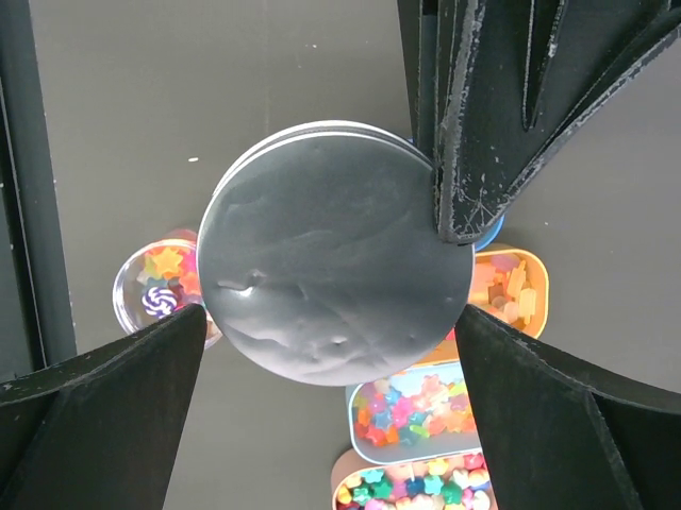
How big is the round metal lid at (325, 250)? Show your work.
Physical size ≈ 8.3 cm
Edges: (269, 138), (388, 374)
Apparent size = √((388 - 269)² + (374 - 138)²) = 264 px
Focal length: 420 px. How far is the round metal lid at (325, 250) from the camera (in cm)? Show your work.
Distance from the camera = focal length × physical size / apparent size = 420 × 8.3 / 264 = 13.2 cm
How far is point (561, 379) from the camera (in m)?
0.086
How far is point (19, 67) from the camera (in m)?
0.338
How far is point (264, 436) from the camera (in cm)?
43.2
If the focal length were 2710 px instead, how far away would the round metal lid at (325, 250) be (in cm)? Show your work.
Distance from the camera = focal length × physical size / apparent size = 2710 × 8.3 / 264 = 85.2 cm
